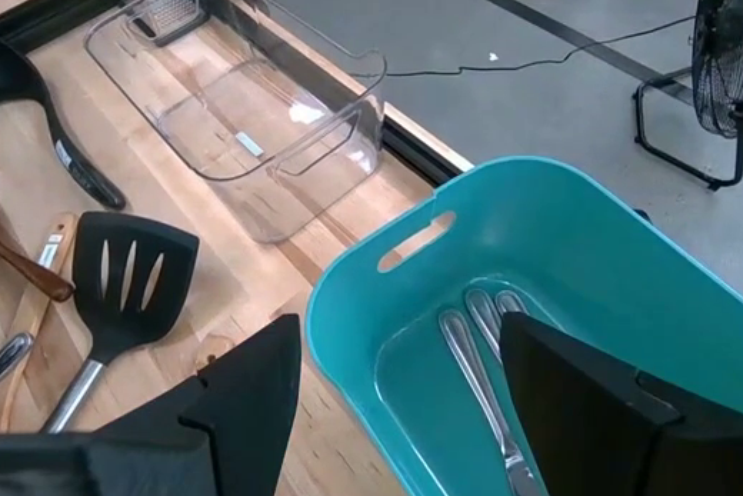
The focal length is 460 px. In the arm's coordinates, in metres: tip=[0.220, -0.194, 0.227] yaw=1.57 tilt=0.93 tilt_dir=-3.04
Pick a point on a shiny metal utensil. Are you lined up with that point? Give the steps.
Shiny metal utensil: pixel (15, 350)
Where the gripper would land if lowered vertically: (426, 466)
Gap right in the picture ≈ -0.329 m
Gap up in the picture ≈ 0.088 m
Picture right, in the arm's axes = (cos(yaw), sin(yaw)) = (cos(1.57), sin(1.57)) = (0.001, 1.000)
Picture up, in the arm's axes = (-sin(yaw), cos(yaw)) = (-1.000, 0.001)
Move = gap right * picture right + gap up * picture up = -0.329 * (0.001, 1.000) + 0.088 * (-1.000, 0.001) = (-0.088, -0.329) m
Target = tip + move = (0.220, -0.194) + (-0.088, -0.329) = (0.132, -0.523) m
Length of the move = sqrt((-0.088)^2 + (-0.329)^2) = 0.341 m
Lined up (within 0.02 m)? 0.341 >= 0.02, so no
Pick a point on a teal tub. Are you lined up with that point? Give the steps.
Teal tub: pixel (545, 237)
Where the gripper would land if lowered vertically: (426, 466)
Gap right in the picture ≈ 0.091 m
Gap up in the picture ≈ 0.135 m
Picture right, in the arm's axes = (cos(yaw), sin(yaw)) = (cos(1.57), sin(1.57)) = (0.001, 1.000)
Picture up, in the arm's axes = (-sin(yaw), cos(yaw)) = (-1.000, 0.001)
Move = gap right * picture right + gap up * picture up = 0.091 * (0.001, 1.000) + 0.135 * (-1.000, 0.001) = (-0.135, 0.091) m
Target = tip + move = (0.220, -0.194) + (-0.135, 0.091) = (0.085, -0.103) m
Length of the move = sqrt((-0.135)^2 + 0.091^2) = 0.163 m
Lined up (within 0.02 m)? 0.163 >= 0.02, so no
